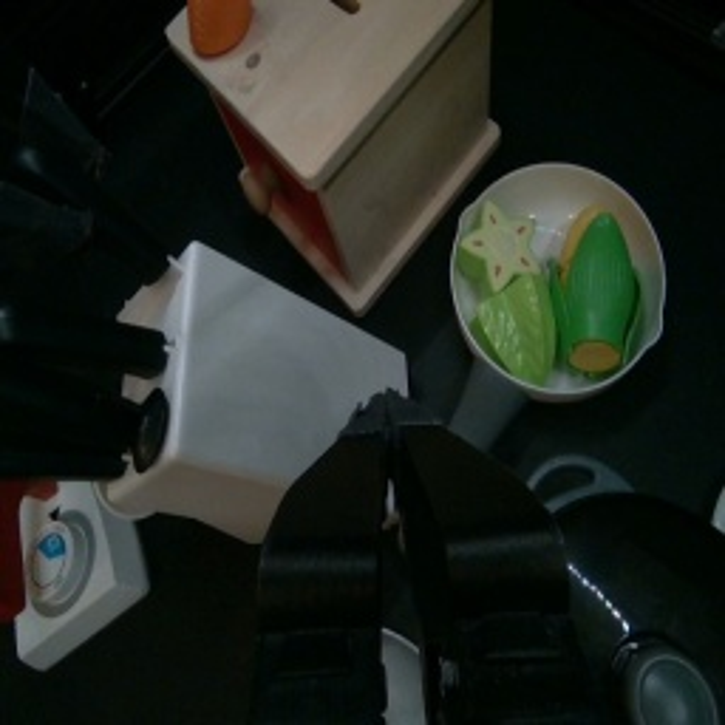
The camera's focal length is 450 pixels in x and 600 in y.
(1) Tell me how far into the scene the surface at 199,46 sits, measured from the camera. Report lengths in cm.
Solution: About 25 centimetres.
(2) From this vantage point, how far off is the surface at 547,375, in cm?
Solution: About 24 centimetres.
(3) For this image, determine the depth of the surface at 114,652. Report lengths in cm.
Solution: About 27 centimetres.
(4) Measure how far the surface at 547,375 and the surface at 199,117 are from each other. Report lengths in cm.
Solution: About 35 centimetres.
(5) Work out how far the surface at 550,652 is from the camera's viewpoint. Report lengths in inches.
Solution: About 3 inches.
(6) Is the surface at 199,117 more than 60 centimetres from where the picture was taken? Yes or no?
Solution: No.
